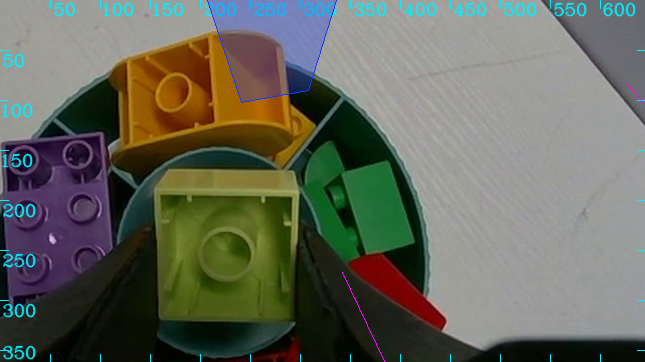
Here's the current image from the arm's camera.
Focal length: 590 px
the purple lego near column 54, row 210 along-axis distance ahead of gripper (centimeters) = 2.1
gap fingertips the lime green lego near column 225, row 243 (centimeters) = 1.1
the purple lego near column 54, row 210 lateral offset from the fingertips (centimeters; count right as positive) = -5.4
